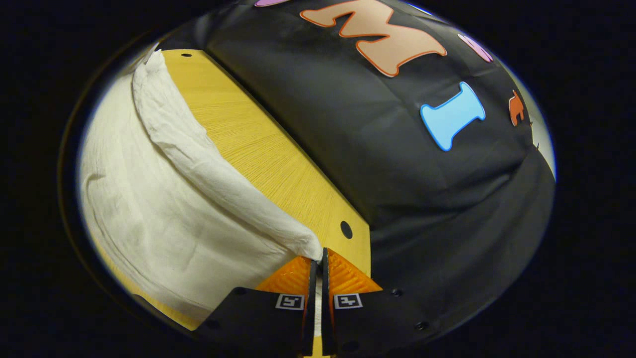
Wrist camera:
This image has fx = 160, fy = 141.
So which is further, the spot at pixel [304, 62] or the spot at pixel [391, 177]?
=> spot at pixel [391, 177]
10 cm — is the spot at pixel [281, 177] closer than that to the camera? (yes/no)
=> no
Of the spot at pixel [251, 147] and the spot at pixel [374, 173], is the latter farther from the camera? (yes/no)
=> yes
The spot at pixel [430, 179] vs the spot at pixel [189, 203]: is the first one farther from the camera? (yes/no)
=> yes
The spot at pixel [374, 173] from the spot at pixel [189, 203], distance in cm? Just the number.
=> 45.8
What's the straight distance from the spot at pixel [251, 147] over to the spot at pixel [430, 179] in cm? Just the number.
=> 51.9
